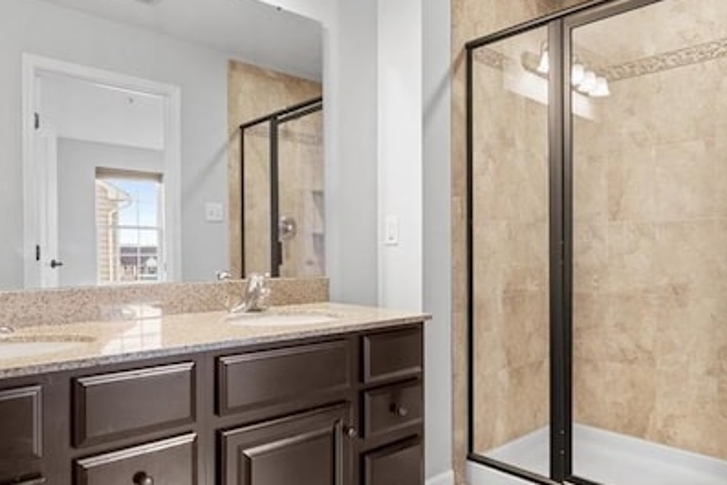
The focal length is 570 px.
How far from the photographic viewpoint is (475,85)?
2.60m

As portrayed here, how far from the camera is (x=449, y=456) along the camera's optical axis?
8.06ft

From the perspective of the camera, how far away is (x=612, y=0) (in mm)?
2126

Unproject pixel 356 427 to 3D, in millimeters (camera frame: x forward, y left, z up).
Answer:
(1739, 22, -577)

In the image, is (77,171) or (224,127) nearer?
(77,171)

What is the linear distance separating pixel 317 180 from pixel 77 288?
3.32 ft

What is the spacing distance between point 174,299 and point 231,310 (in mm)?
212

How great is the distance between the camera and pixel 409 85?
2410 mm

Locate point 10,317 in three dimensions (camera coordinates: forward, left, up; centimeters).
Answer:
(162, 100, -22)

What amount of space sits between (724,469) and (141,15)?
2879 mm

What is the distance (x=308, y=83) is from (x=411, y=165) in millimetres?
538

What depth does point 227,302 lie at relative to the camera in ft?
6.89

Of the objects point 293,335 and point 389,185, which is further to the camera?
point 389,185

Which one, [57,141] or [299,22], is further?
[299,22]

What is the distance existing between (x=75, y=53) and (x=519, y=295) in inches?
80.4

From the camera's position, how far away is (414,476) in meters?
1.91

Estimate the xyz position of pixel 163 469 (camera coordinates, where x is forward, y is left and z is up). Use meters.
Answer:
(1.32, 0.47, -0.54)

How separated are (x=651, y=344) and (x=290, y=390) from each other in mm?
1971

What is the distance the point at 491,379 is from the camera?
2.65 meters

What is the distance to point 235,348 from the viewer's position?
57.6 inches

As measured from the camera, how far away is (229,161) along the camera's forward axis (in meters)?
2.13

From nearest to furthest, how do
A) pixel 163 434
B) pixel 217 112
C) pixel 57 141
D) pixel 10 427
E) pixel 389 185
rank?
pixel 10 427 < pixel 163 434 < pixel 57 141 < pixel 217 112 < pixel 389 185

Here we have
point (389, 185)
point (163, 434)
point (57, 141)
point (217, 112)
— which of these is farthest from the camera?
point (389, 185)
